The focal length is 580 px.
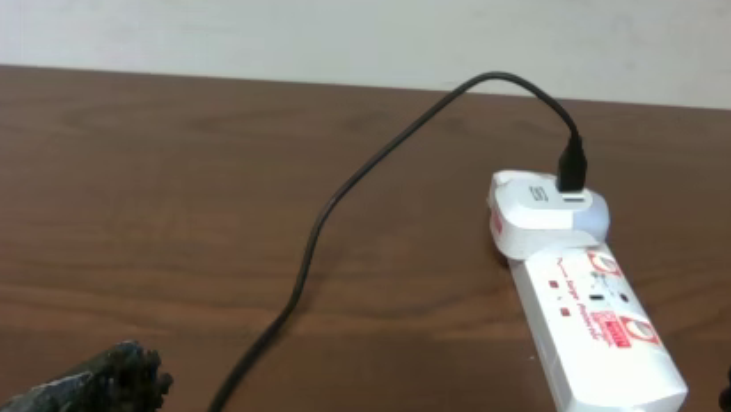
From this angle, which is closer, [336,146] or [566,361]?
[566,361]

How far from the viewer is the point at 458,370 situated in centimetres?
30.3

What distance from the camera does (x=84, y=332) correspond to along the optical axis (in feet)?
1.059

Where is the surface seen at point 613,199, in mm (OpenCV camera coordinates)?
(201, -5, 448)

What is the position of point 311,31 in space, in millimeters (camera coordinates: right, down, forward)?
(-53, -176, 582)

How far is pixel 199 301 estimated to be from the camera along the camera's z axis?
13.48 inches

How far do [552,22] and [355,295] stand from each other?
0.386m

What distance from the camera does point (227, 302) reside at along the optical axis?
343 millimetres

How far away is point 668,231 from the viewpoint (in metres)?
0.413

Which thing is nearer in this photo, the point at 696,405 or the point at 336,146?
the point at 696,405

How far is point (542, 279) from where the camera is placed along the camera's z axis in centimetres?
32.5

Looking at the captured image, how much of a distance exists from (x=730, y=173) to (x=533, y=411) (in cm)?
35.3

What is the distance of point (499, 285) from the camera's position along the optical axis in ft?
1.176

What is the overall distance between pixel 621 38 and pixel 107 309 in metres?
0.535

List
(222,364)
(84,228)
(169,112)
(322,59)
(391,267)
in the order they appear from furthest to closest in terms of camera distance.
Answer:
(322,59)
(169,112)
(84,228)
(391,267)
(222,364)

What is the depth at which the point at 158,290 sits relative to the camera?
350 millimetres

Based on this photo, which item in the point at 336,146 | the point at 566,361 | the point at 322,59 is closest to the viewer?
the point at 566,361

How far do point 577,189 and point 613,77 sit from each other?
0.328 m

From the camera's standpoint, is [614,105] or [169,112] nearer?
[169,112]

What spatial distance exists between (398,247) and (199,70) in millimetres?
334

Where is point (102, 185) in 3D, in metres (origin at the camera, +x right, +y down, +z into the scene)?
(-0.189, -0.015, 0.440)

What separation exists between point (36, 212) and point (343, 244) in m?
0.208

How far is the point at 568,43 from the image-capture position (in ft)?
1.916
